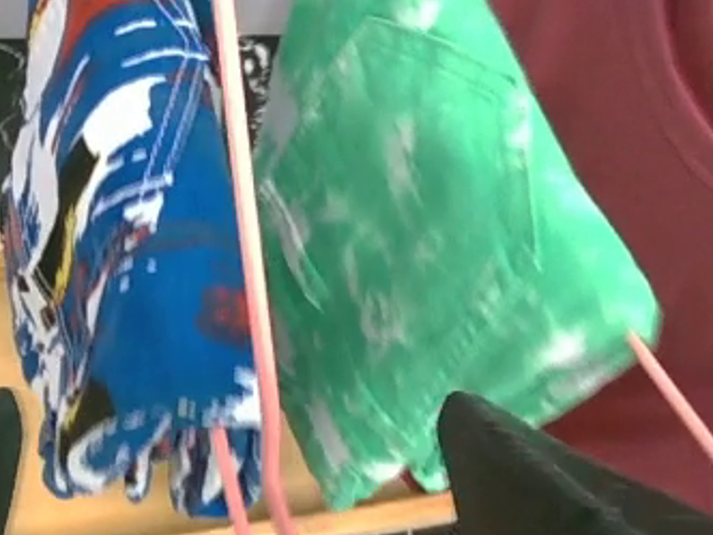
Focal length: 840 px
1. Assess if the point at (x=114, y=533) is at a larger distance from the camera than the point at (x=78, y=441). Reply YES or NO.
YES
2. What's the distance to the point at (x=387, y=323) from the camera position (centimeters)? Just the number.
36.9
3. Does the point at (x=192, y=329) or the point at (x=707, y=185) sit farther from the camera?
point at (x=707, y=185)
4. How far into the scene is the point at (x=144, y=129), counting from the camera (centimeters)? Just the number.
26.8
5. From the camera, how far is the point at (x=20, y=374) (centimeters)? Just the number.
55.7
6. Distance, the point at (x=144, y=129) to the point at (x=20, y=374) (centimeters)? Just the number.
35.4
